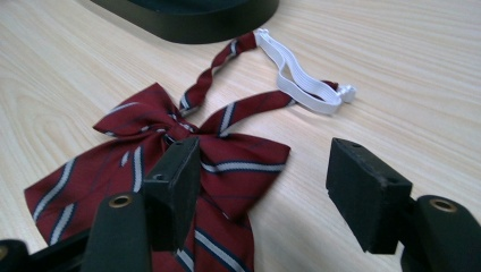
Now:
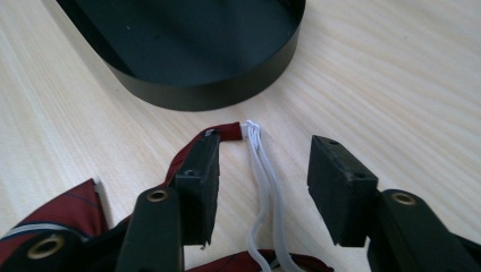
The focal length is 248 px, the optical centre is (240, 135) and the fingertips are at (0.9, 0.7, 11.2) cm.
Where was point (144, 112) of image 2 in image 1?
[184, 49]
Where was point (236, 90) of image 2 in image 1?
[244, 18]
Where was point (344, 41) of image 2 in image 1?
out of view
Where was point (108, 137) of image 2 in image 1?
[160, 65]
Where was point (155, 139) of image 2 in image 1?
[196, 60]
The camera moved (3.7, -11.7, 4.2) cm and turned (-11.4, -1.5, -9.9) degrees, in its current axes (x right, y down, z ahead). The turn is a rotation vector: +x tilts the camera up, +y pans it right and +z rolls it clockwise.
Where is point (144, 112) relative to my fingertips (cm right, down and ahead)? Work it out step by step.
Match in image 1: (184, 49)
Lens distortion: small
Corrected for the turn = (184, 49) rotated by (11.4, 1.5, 9.9) degrees = (207, -19)
Shift in y = -19 − 112 = -131 px
Pixels from centre = -19 − 135 = -154 px
Depth = (focal length × move down − pixels from centre × move ahead) ÷ shift = (248 × (-11.7) − (-154) × 4.2) ÷ (-131) = (-2901.6 − (-646.8)) ÷ (-131) = -2254.8 ÷ (-131) = 17.2 cm
Right of the camera = (x − centre x) × depth ÷ focal length = (144 − 240) × 17.2 ÷ 248 = -6.7 cm
Down from the camera = (y − centre y) × depth ÷ focal length = (112 − 135) × 17.2 ÷ 248 = -1.6 cm
From the fingertips = (right, down, depth) − fingertips = (-6.7, -1.6, 17.2) − (0.9, 0.7, 11.2) = (-7.6, -2.3, 6.0) cm
Between the fingers? no
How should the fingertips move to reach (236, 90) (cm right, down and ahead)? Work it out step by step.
Match in image 1: (244, 18)
Lens distortion: small
Corrected for the turn = (244, 18) rotated by (11.4, 1.5, 9.9) degrees = (279, -46)
Shift in y = -46 − 90 = -136 px
Pixels from centre = -46 − 135 = -181 px
Depth = (focal length × move down − pixels from centre × move ahead) ÷ shift = (248 × (-11.7) − (-181) × 4.2) ÷ (-136) = (-2901.6 − (-760.2)) ÷ (-136) = -2141.4 ÷ (-136) = 15.7 cm
Right of the camera = (x − centre x) × depth ÷ focal length = (236 − 240) × 15.7 ÷ 248 = -0.3 cm
Down from the camera = (y − centre y) × depth ÷ focal length = (90 − 135) × 15.7 ÷ 248 = -2.8 cm
From the fingertips = (right, down, depth) − fingertips = (-0.3, -2.8, 15.7) − (0.9, 0.7, 11.2) = (-1.2, -3.5, 4.5) cm
Between the fingers? no
